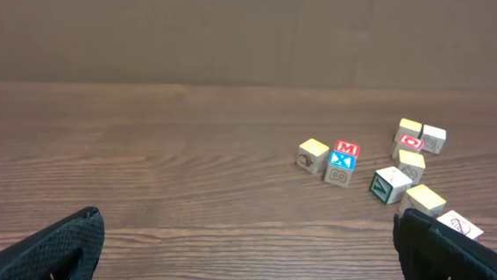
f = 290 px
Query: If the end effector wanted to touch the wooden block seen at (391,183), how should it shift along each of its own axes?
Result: Right: 16.6 cm, then down: 13.4 cm, then forward: 19.2 cm
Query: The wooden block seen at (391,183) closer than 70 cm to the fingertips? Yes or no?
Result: Yes
